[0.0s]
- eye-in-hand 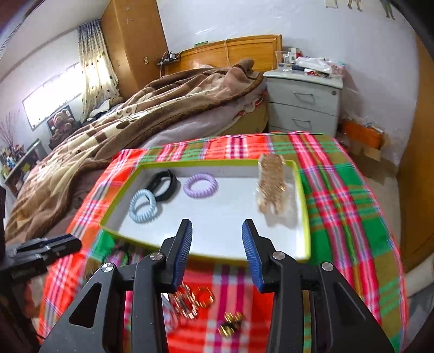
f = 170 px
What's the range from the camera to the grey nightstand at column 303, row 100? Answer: 65.0 cm
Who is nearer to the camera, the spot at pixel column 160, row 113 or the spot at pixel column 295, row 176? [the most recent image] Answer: The spot at pixel column 295, row 176
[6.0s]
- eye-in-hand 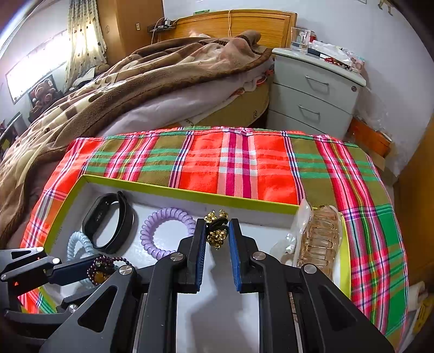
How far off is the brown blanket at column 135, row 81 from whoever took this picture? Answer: 37.5 cm
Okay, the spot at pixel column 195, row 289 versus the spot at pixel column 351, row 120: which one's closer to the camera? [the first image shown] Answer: The spot at pixel column 195, row 289
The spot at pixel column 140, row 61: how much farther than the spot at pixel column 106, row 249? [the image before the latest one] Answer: 120.1 cm
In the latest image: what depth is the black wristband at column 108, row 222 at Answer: 14.9 cm
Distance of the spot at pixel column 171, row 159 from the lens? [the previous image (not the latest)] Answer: 34.2 cm
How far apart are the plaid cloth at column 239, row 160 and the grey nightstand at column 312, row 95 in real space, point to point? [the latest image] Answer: 60.2 cm
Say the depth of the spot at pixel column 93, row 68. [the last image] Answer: 132.7 cm
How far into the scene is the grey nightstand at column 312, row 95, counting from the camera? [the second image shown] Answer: 53.1 cm
